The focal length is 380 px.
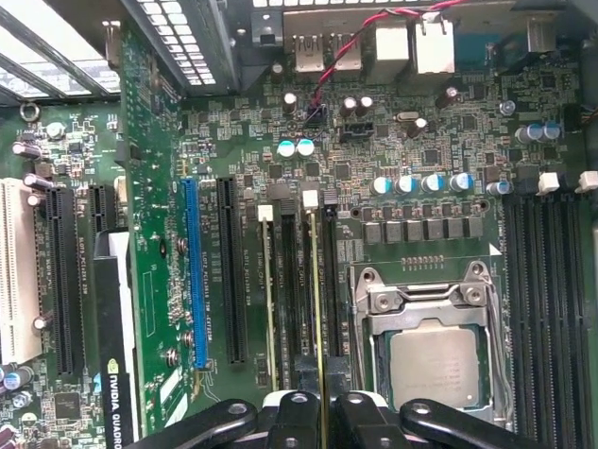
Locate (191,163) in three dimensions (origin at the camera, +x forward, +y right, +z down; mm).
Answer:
(187, -54, -31)

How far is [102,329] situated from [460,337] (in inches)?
6.24

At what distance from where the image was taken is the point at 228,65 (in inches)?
6.27

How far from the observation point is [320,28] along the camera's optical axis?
6.57 inches

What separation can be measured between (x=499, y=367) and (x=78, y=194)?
22.8cm

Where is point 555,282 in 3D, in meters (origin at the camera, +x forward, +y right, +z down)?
(0.191, 0.131, 0.030)

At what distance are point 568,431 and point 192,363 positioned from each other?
0.191 meters

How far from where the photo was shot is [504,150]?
0.632 feet

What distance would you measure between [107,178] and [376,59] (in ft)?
0.460

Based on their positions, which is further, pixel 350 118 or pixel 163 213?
pixel 350 118

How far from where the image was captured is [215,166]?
18.7cm

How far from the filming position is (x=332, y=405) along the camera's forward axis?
0.118m

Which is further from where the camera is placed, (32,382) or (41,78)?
(32,382)

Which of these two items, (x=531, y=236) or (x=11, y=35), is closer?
(x=11, y=35)

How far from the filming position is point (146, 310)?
0.399 ft

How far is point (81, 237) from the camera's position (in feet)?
0.602

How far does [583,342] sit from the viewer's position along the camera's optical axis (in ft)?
0.626

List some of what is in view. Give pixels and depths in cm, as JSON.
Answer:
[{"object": "CPU socket", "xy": [435, 361], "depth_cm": 18.2}]
